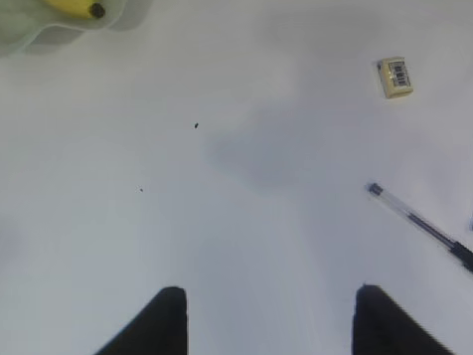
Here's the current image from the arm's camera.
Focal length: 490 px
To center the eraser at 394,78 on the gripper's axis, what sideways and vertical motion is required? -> right 10.8cm / up 1.4cm
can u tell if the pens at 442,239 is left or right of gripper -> right
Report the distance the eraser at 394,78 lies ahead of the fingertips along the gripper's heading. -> 32.5cm
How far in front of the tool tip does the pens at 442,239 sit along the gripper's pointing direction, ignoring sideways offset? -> 26.3cm
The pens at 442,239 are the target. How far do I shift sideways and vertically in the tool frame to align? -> right 14.4cm / down 10.8cm
